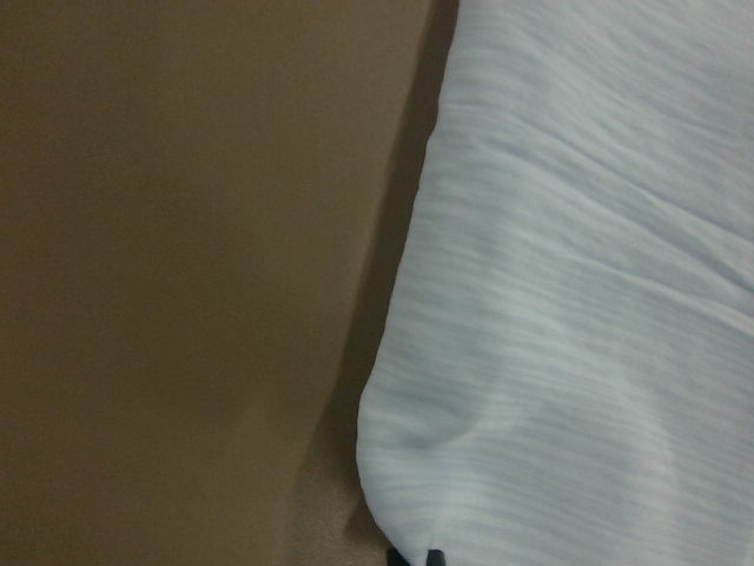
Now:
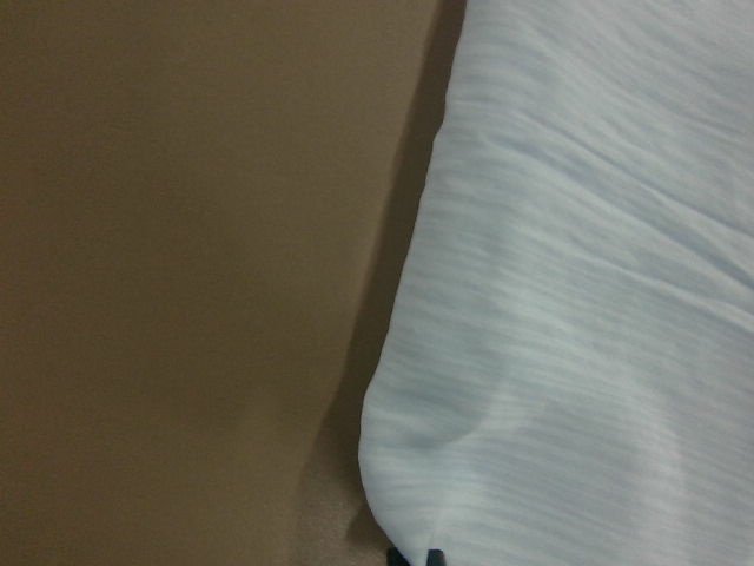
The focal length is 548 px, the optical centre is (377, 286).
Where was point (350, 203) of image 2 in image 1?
[344, 206]
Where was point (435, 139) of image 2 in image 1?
[428, 142]
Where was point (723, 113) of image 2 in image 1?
[714, 115]
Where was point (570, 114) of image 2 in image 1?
[562, 117]
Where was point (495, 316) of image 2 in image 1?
[488, 317]
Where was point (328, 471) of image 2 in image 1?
[323, 471]
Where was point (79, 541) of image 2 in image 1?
[77, 542]
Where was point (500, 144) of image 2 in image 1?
[492, 147]
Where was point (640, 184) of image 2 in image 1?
[631, 185]
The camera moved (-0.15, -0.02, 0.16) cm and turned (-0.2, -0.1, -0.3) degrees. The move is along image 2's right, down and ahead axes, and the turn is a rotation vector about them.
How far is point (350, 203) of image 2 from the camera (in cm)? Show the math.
Same point in image 1: (344, 206)
Lens distortion: small
Without the rotation = (344, 206) rotated by (0.2, 0.1, 0.3) degrees = (345, 204)
Shift in x = 345 − 350 = -5 px, too small to triangulate
Depth by eye ≈ 16.6 cm
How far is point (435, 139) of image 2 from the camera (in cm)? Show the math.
Same point in image 1: (428, 142)
Lens distortion: small
Without the rotation = (428, 142) rotated by (0.2, 0.1, 0.3) degrees = (430, 140)
Shift in x = 430 − 435 = -5 px, too small to triangulate
Depth by eye ≈ 16.6 cm
